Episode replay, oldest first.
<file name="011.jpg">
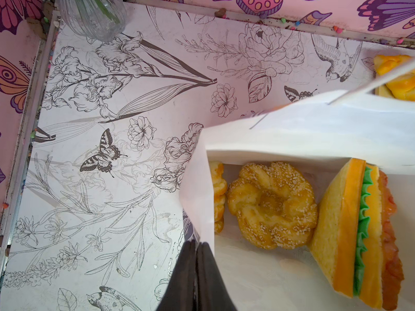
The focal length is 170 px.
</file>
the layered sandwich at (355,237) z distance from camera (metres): 0.188
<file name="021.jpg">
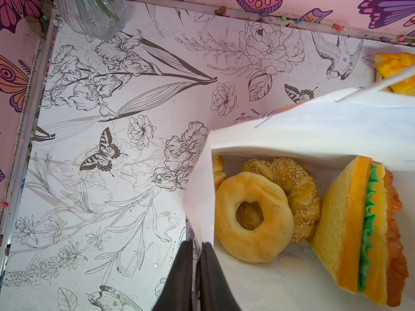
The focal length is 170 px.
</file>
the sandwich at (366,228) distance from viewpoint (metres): 0.159
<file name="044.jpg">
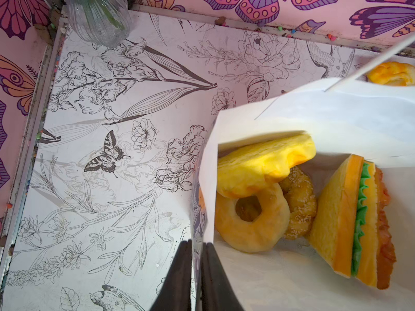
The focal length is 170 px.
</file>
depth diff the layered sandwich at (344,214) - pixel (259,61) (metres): -0.193
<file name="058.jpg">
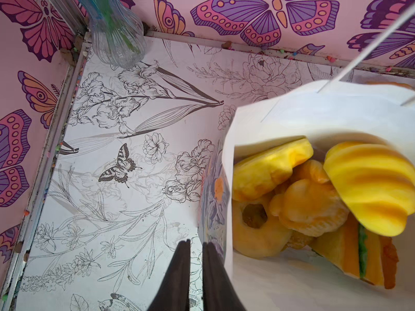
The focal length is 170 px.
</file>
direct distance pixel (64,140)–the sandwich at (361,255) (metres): 0.512
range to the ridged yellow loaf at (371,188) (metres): 0.168
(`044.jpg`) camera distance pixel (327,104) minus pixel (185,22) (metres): -0.261
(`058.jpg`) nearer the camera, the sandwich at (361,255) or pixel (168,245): sandwich at (361,255)
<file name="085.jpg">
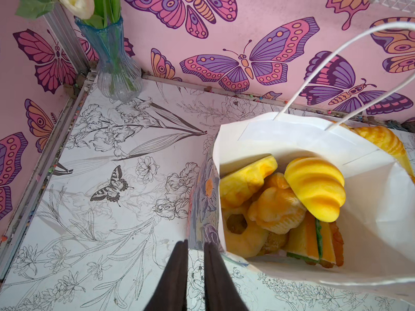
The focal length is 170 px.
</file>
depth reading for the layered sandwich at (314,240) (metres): 0.234
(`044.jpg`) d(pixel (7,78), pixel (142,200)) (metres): 0.351
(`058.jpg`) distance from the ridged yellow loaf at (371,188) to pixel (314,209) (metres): 0.050
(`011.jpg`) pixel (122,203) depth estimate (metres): 0.325
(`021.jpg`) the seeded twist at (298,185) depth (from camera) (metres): 0.190
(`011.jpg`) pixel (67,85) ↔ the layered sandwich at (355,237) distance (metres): 0.498
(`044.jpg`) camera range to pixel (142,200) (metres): 0.337
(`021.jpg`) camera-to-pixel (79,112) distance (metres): 0.328
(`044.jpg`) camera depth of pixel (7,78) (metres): 0.323
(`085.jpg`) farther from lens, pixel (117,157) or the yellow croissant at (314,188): pixel (117,157)
